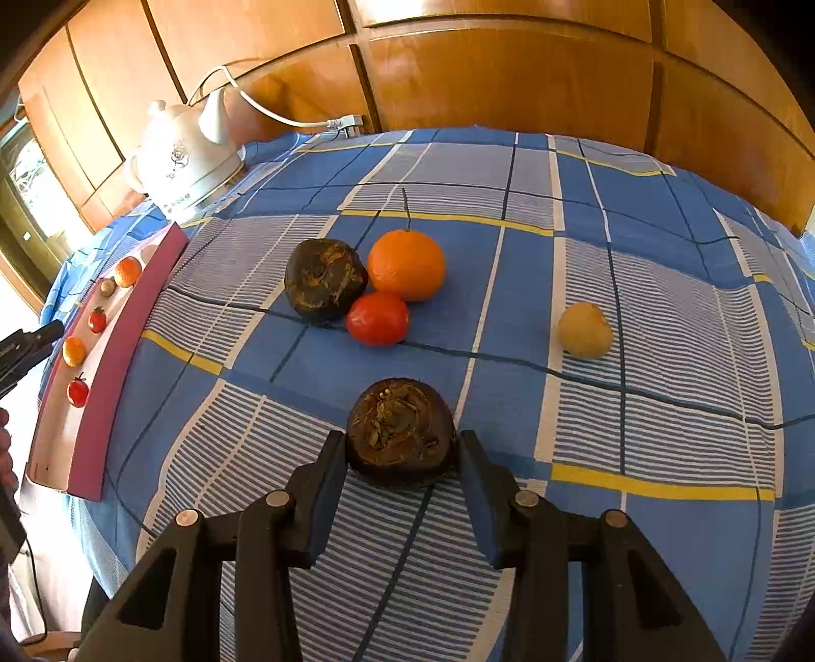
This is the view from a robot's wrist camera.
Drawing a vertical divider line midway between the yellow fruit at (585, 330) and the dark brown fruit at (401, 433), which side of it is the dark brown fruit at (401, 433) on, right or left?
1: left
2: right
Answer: 1
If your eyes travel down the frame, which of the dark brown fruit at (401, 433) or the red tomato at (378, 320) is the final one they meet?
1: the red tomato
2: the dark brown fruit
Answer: 2
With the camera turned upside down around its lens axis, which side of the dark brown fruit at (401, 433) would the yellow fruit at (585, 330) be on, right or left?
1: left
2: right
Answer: 1
